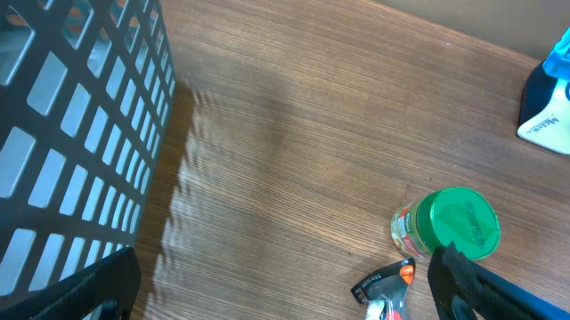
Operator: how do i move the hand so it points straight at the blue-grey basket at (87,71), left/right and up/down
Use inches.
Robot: left 4.1 and up 1.9
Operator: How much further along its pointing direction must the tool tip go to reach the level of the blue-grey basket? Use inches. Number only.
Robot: 3.3
